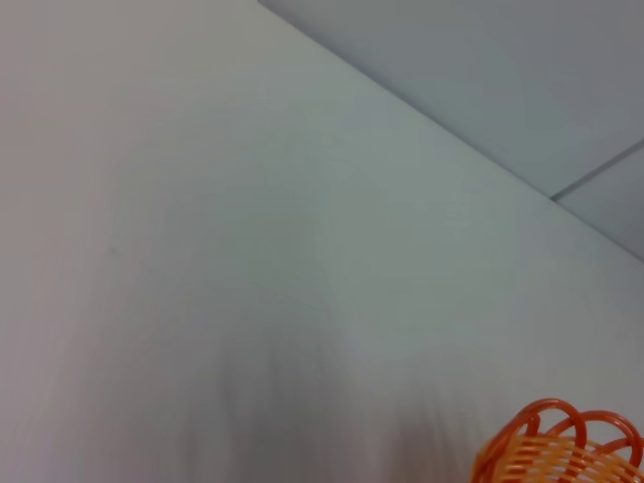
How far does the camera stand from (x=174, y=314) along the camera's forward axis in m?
0.205

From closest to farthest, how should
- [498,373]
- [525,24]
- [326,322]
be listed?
[326,322] → [498,373] → [525,24]

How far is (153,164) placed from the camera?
0.237 m

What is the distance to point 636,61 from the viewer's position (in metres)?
0.433

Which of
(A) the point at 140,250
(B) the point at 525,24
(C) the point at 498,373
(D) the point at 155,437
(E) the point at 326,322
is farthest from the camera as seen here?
(B) the point at 525,24

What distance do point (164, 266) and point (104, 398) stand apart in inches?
2.13

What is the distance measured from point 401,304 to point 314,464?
109 mm

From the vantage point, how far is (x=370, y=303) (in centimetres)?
28.3

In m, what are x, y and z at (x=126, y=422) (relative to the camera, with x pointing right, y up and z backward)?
(-0.053, -0.050, -0.174)

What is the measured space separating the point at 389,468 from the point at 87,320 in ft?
0.412

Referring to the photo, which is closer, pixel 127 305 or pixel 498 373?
pixel 127 305

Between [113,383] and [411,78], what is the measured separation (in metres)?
0.340

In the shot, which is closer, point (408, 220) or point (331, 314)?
point (331, 314)

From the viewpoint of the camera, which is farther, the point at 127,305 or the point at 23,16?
the point at 23,16

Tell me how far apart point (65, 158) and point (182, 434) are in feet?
0.331

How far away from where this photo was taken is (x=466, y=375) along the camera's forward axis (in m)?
0.304

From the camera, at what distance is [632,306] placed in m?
0.540

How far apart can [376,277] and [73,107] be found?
0.505ft

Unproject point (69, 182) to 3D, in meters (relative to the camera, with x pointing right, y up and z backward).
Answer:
(-0.082, 0.021, -0.206)

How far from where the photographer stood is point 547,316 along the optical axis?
0.408m

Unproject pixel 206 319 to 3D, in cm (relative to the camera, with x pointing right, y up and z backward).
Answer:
(-3.8, -2.6, -21.3)

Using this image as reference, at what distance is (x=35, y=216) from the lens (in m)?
0.191

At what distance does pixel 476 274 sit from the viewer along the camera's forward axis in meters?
0.371
